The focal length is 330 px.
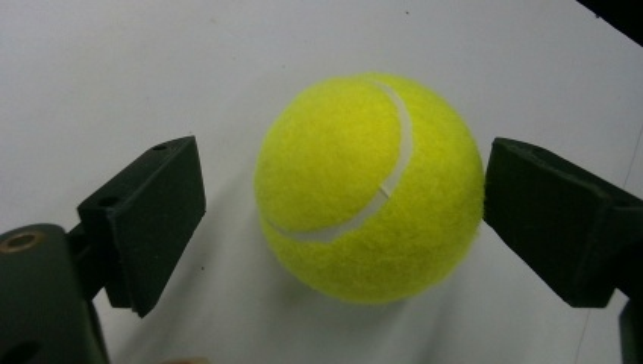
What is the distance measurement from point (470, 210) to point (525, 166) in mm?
17

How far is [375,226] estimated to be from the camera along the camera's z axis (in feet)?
0.233

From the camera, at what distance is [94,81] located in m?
0.127

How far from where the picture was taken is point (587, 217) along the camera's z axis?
0.064 metres

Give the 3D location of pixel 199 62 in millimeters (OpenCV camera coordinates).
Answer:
(-52, -51, 140)

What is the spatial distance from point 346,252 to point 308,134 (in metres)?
0.028

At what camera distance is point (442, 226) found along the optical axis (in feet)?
0.241

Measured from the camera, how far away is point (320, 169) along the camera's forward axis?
0.073 metres

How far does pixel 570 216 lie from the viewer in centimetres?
6.8

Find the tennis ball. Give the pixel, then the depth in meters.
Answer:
(369, 185), 0.070 meters

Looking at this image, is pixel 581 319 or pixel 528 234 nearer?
pixel 528 234

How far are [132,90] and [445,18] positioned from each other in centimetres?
16.8

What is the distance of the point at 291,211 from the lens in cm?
7.7

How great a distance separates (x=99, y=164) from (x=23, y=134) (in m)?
0.027

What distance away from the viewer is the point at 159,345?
100mm

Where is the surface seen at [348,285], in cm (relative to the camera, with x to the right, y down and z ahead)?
(0.7, 2.5, 7.8)

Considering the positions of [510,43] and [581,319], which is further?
[510,43]
